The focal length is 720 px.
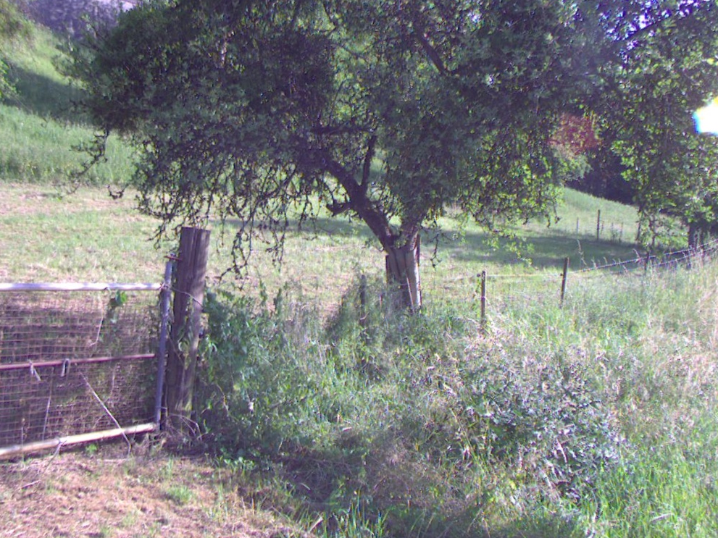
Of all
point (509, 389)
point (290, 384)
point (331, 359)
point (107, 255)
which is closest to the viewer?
point (509, 389)

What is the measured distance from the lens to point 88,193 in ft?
77.4

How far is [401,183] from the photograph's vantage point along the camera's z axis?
7256 mm

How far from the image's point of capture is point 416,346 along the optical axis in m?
7.70

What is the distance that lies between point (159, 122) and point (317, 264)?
29.3 ft

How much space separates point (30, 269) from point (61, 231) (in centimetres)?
445

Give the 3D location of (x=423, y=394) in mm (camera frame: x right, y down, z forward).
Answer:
(578, 1129, 6910)

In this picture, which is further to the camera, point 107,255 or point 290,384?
point 107,255

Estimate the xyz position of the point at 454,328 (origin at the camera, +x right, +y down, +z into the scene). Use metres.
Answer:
(1.11, 0.69, 8.96)

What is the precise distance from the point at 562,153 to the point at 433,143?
140 inches

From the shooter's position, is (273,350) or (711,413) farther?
(711,413)

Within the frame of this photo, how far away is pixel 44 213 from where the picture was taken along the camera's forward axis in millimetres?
18463

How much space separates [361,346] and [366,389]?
117cm

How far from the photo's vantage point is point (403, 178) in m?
8.41

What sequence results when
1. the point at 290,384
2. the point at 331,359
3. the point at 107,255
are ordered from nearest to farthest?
1. the point at 290,384
2. the point at 331,359
3. the point at 107,255

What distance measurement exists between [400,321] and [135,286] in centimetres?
468

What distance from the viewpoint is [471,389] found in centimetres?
594

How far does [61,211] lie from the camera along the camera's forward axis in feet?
64.5

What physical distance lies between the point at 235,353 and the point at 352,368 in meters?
1.66

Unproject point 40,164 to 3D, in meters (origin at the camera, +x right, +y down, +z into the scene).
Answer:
(-11.47, -3.70, 24.61)

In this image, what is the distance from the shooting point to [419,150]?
7.20 metres

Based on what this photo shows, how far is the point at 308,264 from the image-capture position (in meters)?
17.5

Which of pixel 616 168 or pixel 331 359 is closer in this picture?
pixel 331 359
